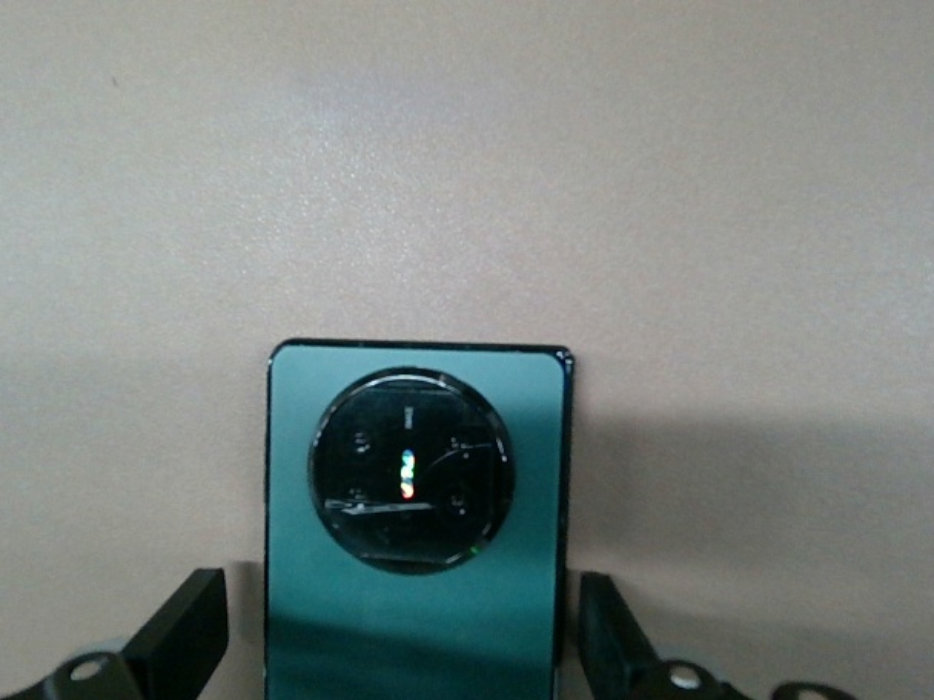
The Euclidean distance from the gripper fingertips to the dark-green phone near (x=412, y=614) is 0.023 m.
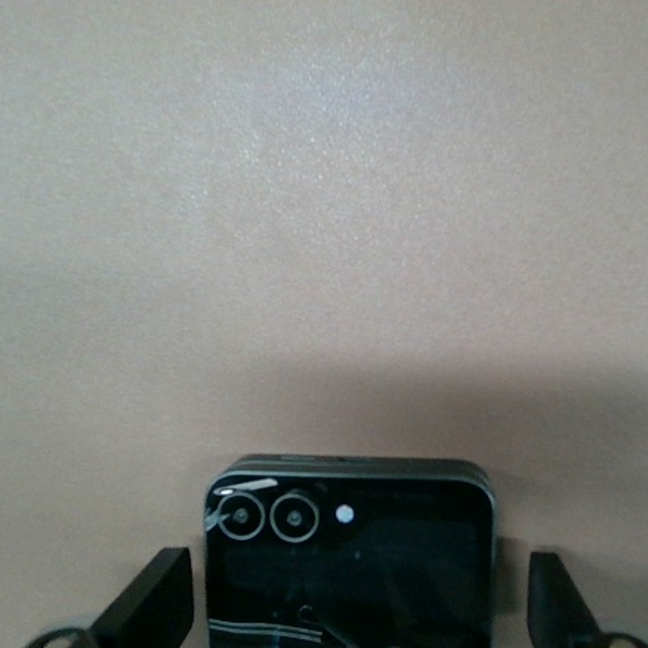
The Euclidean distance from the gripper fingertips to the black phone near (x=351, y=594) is 0.027 m.
